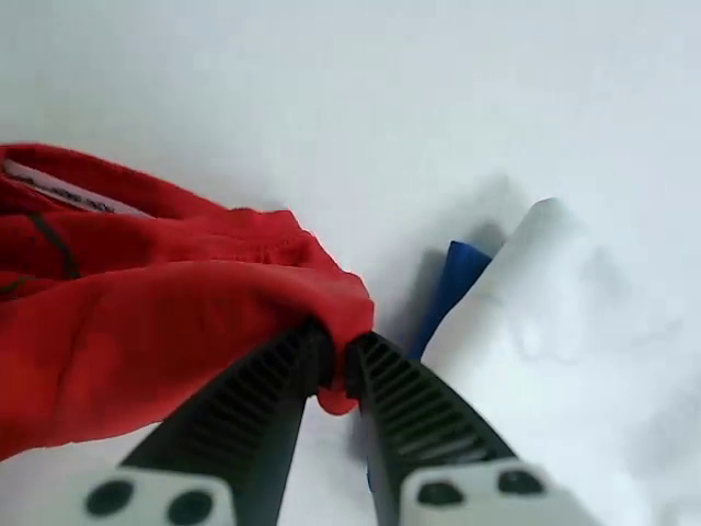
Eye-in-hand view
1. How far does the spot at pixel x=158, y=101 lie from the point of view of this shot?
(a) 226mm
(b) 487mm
a
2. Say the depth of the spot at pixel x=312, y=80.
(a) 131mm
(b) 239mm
b
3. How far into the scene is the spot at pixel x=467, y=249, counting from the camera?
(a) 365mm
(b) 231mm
b
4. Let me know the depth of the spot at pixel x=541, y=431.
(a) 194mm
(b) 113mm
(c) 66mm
a
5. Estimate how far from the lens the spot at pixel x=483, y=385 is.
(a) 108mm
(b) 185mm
b
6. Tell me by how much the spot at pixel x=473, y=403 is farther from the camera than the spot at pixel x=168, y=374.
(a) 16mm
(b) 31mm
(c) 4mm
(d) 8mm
b
